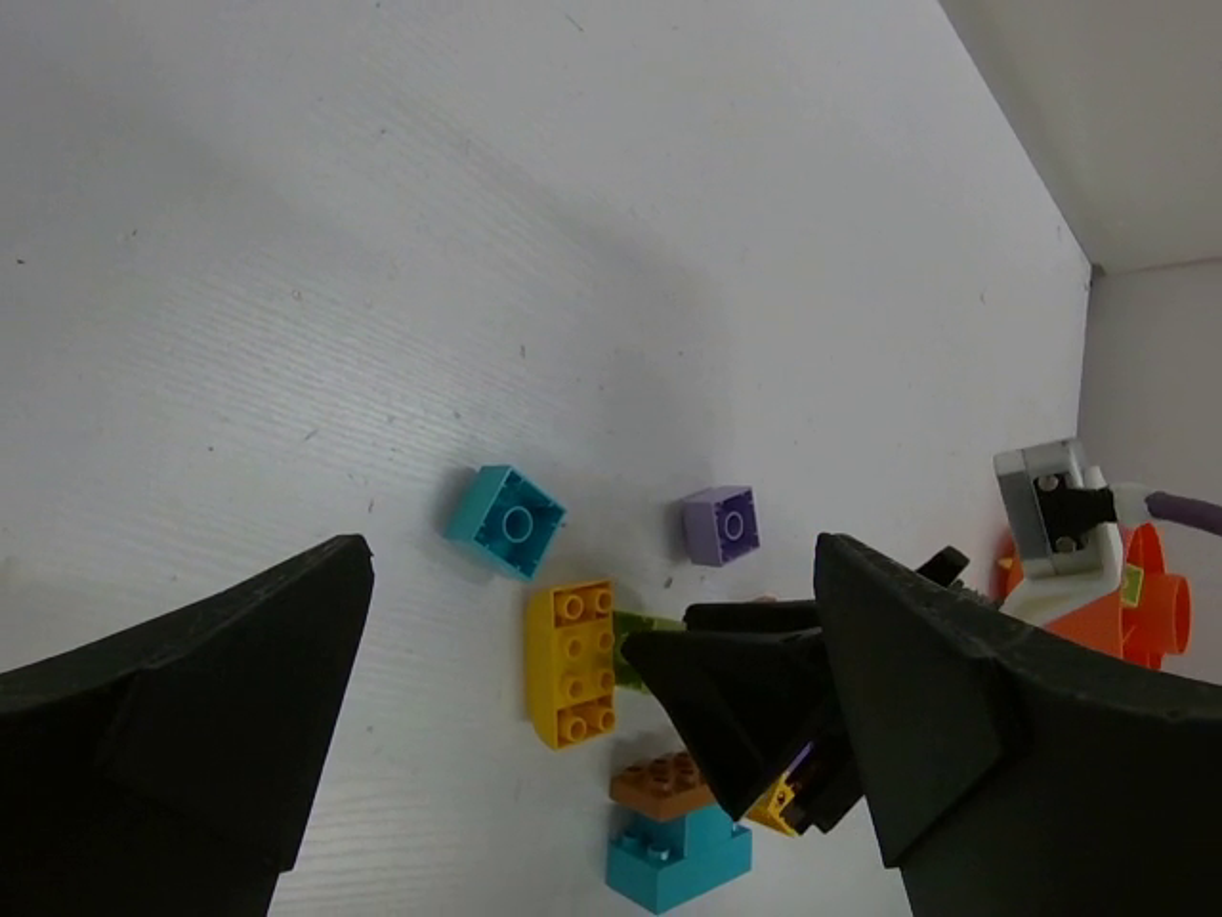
If a robot misplaced the purple lego @ [718, 514] onto the teal lego @ [506, 520]'s location, which direction in the image fixes it, right or left? right
If I poke the right side of the purple lego @ [718, 514], as seen in the image, does it move closer to the teal lego @ [506, 520]? yes
